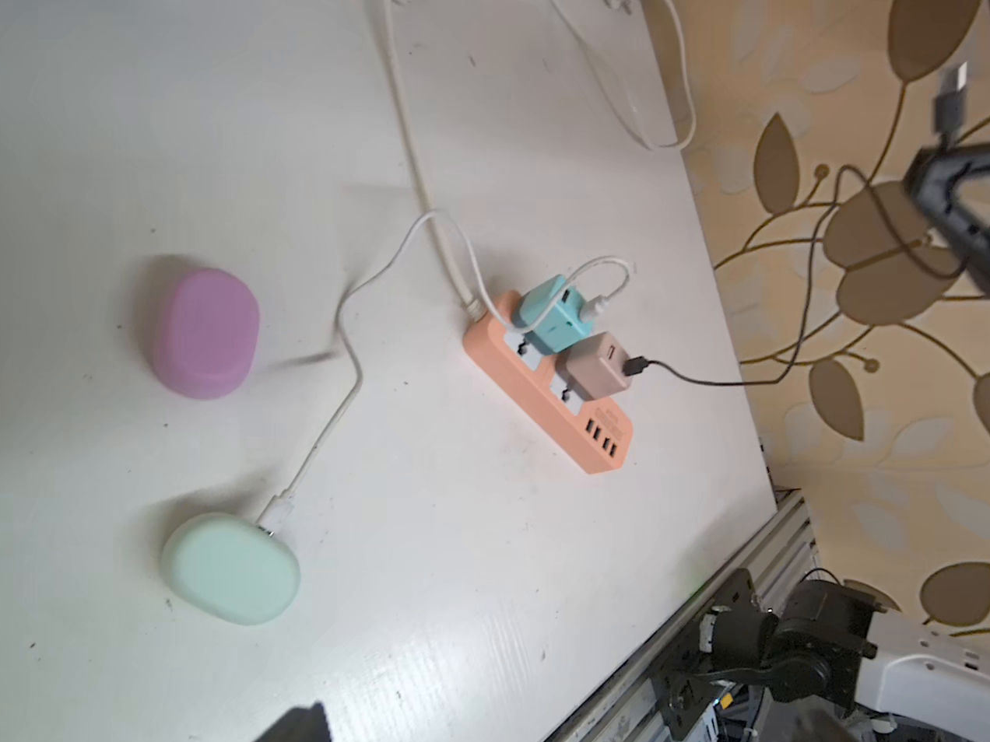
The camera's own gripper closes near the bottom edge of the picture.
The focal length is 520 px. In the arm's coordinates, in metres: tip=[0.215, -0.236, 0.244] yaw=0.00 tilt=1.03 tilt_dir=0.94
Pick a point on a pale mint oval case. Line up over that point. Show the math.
Pale mint oval case: pixel (231, 569)
Going straight down, the gripper lands at: (223, 658)
Offset right in the image ≈ -0.009 m
Offset up in the image ≈ 0.038 m
Image right, in the arm's axes = (cos(yaw), sin(yaw)) = (cos(0.00), sin(0.00)) = (1.000, 0.000)
Image up, in the arm's axes = (-sin(yaw), cos(yaw)) = (0.000, 1.000)
Move = offset right × image right + offset up × image up = -0.009 × (1.000, 0.000) + 0.038 × (0.000, 1.000) = (-0.009, 0.038) m
Goal = tip + move = (0.215, -0.236) + (-0.009, 0.038) = (0.206, -0.198) m
Length of the move = √((-0.009)² + 0.038²) = 0.039 m
Already lined up (within 0.02 m)? 0.039 ≥ 0.02, so no
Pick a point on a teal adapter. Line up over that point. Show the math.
Teal adapter: pixel (558, 330)
Going straight down, the gripper lands at: (223, 658)
Offset right in the image ≈ 0.153 m
Offset up in the image ≈ 0.195 m
Image right, in the arm's axes = (cos(yaw), sin(yaw)) = (cos(0.00), sin(0.00)) = (1.000, 0.000)
Image up, in the arm's axes = (-sin(yaw), cos(yaw)) = (0.000, 1.000)
Move = offset right × image right + offset up × image up = 0.153 × (1.000, 0.000) + 0.195 × (0.000, 1.000) = (0.153, 0.195) m
Goal = tip + move = (0.215, -0.236) + (0.153, 0.195) = (0.368, -0.041) m
Length of the move = √(0.153² + 0.195²) = 0.248 m
Already lined up (within 0.02 m)? 0.248 ≥ 0.02, so no
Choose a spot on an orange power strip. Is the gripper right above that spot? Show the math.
Orange power strip: pixel (589, 427)
Going straight down, the gripper lands at: (223, 658)
Offset right in the image ≈ 0.220 m
Offset up in the image ≈ 0.152 m
Image right, in the arm's axes = (cos(yaw), sin(yaw)) = (cos(0.00), sin(0.00)) = (1.000, 0.000)
Image up, in the arm's axes = (-sin(yaw), cos(yaw)) = (0.000, 1.000)
Move = offset right × image right + offset up × image up = 0.220 × (1.000, 0.000) + 0.152 × (0.000, 1.000) = (0.220, 0.152) m
Goal = tip + move = (0.215, -0.236) + (0.220, 0.152) = (0.435, -0.084) m
Length of the move = √(0.220² + 0.152²) = 0.267 m
Lined up (within 0.02 m)? 0.267 ≥ 0.02, so no
